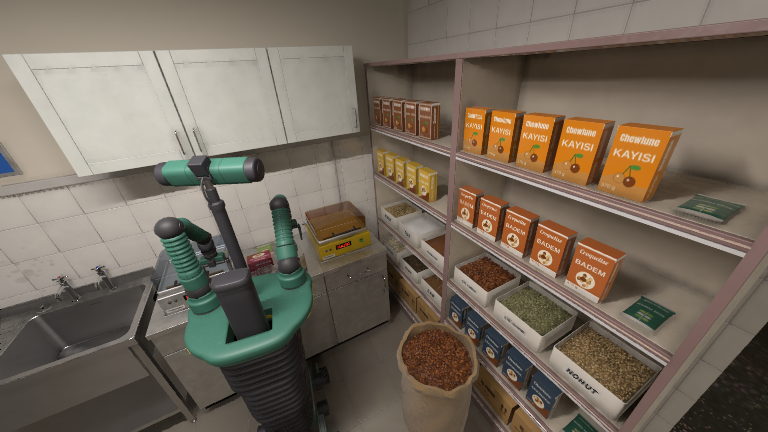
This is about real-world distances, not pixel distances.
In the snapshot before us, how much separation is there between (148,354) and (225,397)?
0.72 metres

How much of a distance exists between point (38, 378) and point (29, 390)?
0.273 feet

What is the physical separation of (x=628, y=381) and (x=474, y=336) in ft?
2.53

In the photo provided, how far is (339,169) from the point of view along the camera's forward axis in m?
2.27

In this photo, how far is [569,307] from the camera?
135.3 cm

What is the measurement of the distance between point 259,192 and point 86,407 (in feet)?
5.98

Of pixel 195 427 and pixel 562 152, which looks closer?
pixel 562 152

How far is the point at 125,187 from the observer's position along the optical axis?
165.7 centimetres

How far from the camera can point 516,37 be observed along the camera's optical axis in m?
1.35

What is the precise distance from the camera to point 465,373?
143.4 cm

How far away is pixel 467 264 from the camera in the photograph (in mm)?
1737

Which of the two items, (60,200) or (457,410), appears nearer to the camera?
(457,410)

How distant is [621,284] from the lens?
104.0 cm

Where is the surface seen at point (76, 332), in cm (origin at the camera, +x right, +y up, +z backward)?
(-199.2, -75.5, -175.2)

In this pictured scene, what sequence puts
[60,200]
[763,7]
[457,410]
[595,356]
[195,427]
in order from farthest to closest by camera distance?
[195,427], [60,200], [457,410], [595,356], [763,7]

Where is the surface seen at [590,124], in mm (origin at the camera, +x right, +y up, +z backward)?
(637, 282, -834)

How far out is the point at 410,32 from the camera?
2.06 meters

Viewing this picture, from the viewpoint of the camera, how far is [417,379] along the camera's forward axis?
1417mm

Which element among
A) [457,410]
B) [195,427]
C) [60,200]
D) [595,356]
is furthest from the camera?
[195,427]

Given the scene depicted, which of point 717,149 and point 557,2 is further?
point 557,2

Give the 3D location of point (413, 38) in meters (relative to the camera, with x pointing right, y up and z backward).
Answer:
(0.223, 1.341, -2.043)

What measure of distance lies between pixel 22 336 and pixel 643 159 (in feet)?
9.82

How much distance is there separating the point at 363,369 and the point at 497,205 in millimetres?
1694
